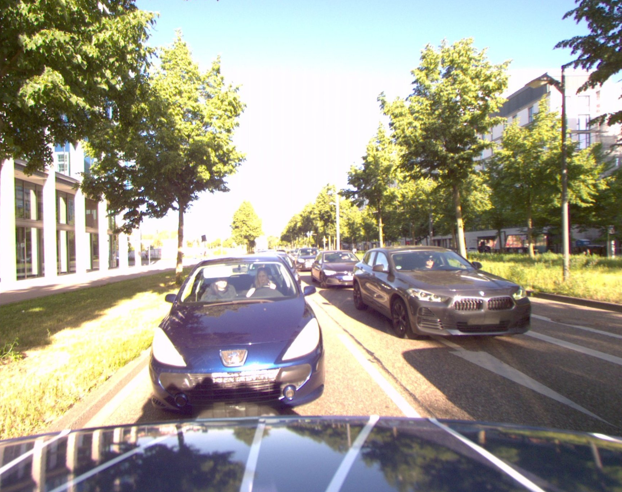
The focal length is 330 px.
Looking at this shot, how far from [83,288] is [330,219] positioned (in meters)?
32.4

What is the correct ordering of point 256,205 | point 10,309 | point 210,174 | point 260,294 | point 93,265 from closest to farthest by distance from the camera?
point 260,294, point 10,309, point 210,174, point 93,265, point 256,205

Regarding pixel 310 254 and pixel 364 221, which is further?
pixel 364 221

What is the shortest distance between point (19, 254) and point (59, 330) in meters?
19.2

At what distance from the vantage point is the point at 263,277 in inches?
175

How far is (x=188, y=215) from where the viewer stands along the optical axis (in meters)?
14.0

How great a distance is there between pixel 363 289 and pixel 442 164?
10837 millimetres

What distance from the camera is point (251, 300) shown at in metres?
4.69

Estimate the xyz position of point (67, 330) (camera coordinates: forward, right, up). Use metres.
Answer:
(6.33, -5.23, -1.81)

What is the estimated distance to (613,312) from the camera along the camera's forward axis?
7959mm

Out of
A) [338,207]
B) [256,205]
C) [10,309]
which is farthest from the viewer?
[256,205]

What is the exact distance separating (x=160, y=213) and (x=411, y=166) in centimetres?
1232

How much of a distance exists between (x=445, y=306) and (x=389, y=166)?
65.0ft

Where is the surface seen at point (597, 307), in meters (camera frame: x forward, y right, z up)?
(8.32, 6.27, -1.38)

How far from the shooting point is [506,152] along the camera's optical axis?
88.5 feet

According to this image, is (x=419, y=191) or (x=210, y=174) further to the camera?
(x=419, y=191)

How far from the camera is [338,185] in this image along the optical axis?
45.0m

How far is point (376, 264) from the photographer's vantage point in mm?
7283

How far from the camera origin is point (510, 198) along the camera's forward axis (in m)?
26.9

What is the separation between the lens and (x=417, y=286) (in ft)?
18.8

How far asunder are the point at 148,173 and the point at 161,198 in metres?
2.32

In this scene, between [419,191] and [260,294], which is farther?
[419,191]

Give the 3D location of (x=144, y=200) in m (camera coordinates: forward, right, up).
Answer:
(13.60, -7.38, 2.00)
